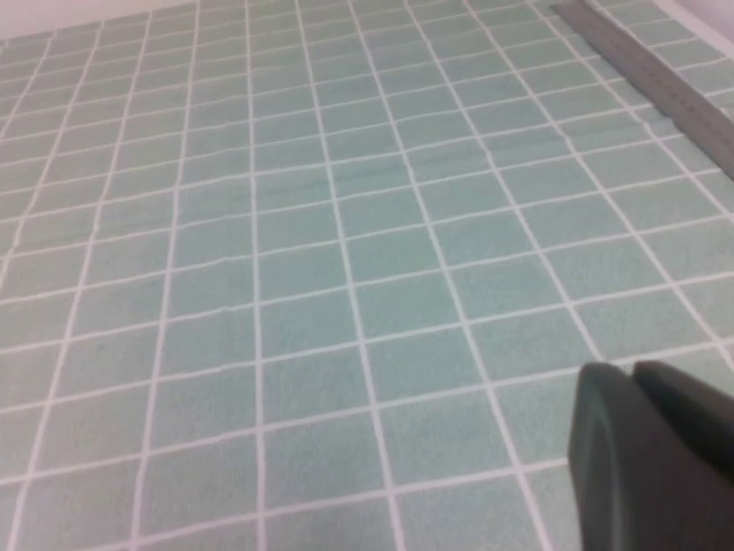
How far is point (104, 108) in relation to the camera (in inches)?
26.29

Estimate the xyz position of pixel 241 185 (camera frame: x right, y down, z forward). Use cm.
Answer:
(-9.2, -7.8, 52.0)

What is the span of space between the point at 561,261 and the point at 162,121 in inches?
15.64

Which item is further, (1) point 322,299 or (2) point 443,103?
(2) point 443,103

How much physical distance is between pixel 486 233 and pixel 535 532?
0.207 m

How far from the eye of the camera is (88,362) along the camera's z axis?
383 mm

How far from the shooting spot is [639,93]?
0.551 m

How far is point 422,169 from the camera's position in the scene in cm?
50.4

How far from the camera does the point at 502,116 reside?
0.552 m

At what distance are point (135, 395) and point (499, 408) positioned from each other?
0.183 meters

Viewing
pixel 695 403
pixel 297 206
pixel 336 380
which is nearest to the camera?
pixel 695 403

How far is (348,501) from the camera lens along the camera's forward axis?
0.292m

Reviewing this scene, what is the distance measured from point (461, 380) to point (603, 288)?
0.334 feet

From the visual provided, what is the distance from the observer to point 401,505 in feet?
0.941

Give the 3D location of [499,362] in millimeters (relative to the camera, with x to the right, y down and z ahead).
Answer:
(67, 35, 344)

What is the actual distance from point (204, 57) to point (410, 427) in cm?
56.0

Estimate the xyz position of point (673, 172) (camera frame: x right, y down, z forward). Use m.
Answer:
(0.202, -0.077, 0.458)

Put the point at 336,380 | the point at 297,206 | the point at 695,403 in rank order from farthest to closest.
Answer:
1. the point at 297,206
2. the point at 336,380
3. the point at 695,403

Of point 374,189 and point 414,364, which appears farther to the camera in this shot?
point 374,189

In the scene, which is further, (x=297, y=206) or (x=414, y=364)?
(x=297, y=206)

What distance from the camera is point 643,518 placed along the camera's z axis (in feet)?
0.250

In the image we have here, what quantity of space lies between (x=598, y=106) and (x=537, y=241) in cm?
18.7

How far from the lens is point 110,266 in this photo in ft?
1.494
